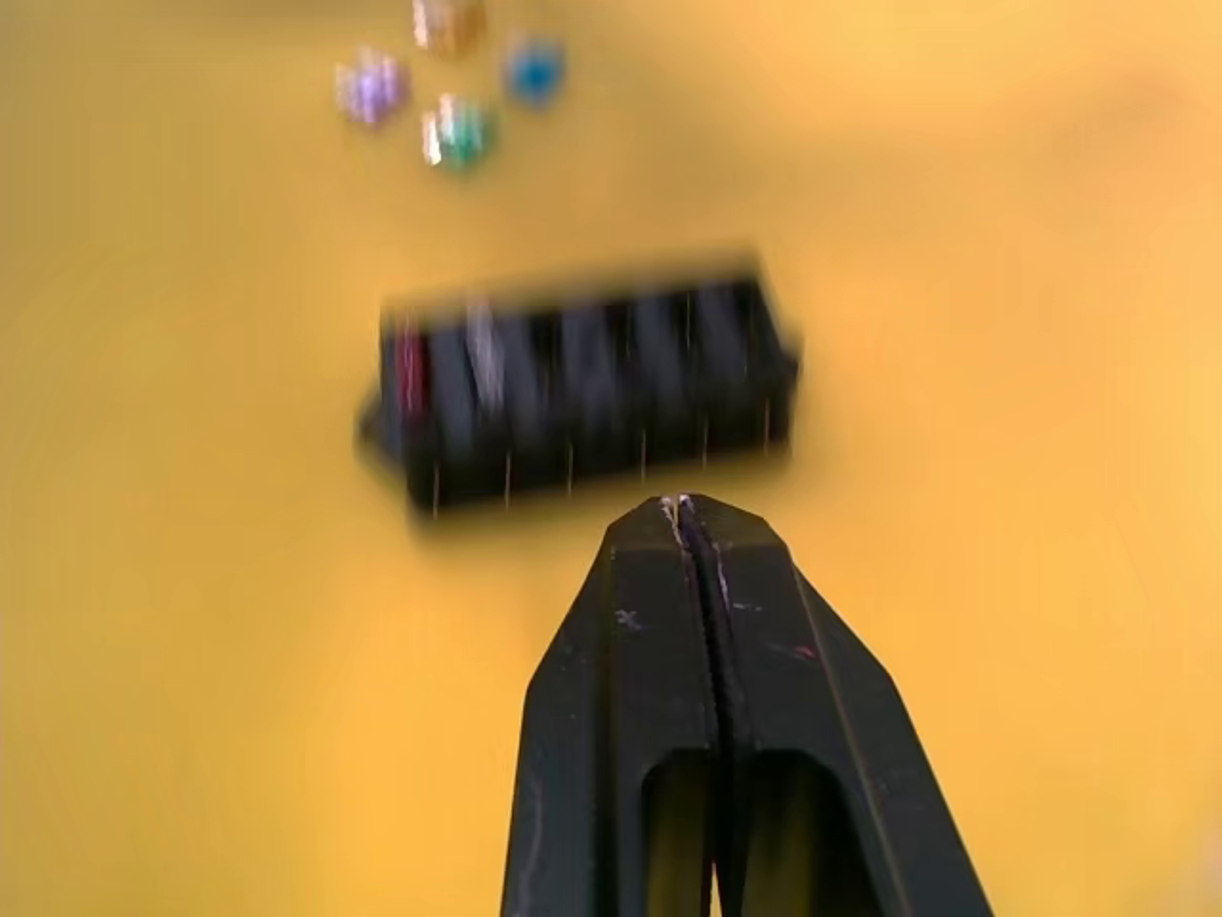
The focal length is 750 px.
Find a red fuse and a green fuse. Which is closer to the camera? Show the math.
Red fuse: pixel (409, 348), depth ≈ 16.4 cm
Green fuse: pixel (461, 125), depth ≈ 23.1 cm
Depths: 16.4 < 23.1
Answer: red fuse
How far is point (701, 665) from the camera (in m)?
0.06
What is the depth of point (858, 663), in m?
0.07
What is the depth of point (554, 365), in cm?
16.6
